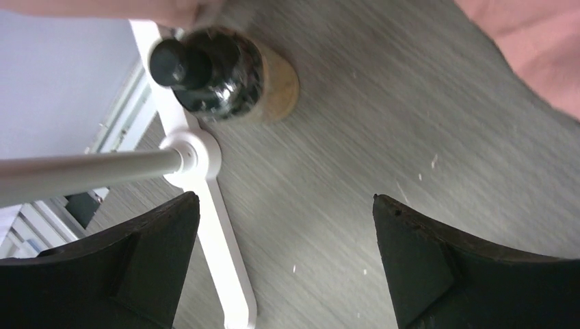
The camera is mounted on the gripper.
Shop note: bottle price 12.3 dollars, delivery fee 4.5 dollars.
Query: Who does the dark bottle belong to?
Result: I can't tell from the photo who owns the bottle.
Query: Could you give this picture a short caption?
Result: Dark bottle on a grey surface beside a white frame
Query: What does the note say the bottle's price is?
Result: The note gives the bottle's price as 12.3 dollars.
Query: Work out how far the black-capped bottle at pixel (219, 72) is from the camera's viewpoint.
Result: 16.6 cm
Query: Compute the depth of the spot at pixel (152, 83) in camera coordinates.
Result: 29.7 cm
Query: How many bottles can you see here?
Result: One bottle
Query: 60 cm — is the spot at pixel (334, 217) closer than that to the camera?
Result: yes
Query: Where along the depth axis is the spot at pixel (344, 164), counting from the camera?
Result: 27.1 cm
